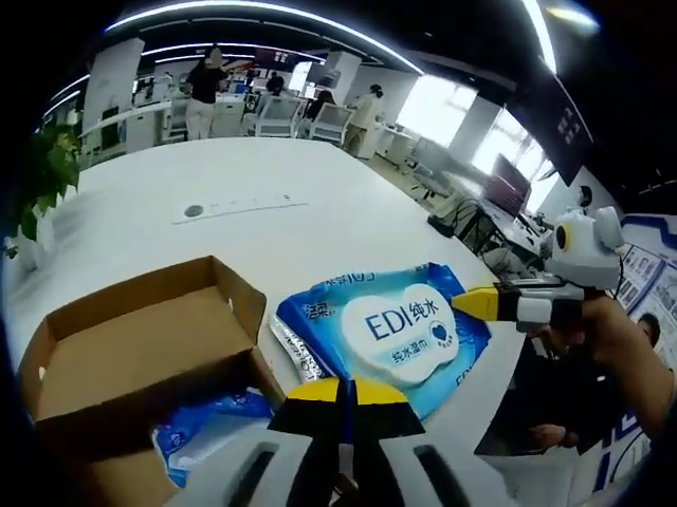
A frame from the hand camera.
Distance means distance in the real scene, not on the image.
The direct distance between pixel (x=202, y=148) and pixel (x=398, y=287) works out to 818 mm.
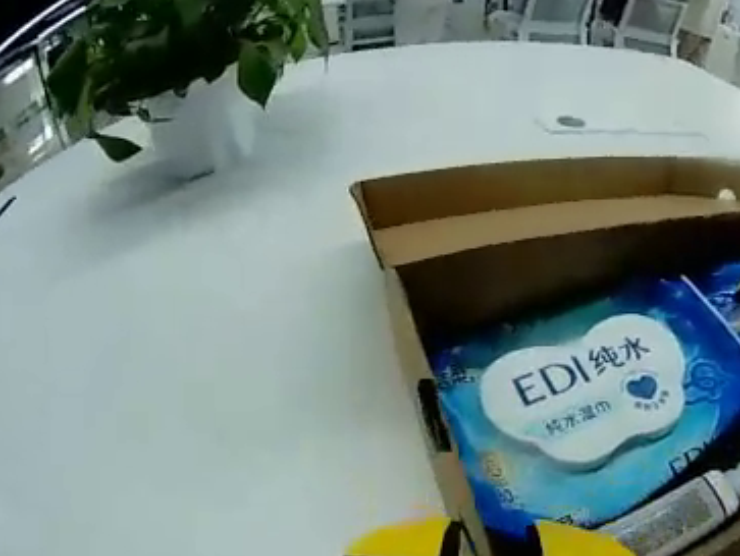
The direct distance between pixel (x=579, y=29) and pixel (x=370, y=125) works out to 2480 mm.
